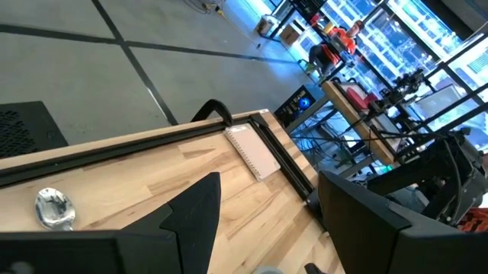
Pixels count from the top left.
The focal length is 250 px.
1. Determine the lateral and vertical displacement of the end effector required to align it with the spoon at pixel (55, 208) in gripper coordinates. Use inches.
left: 11.0 in / down: 6.0 in
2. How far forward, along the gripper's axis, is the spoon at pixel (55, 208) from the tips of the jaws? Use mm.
192 mm
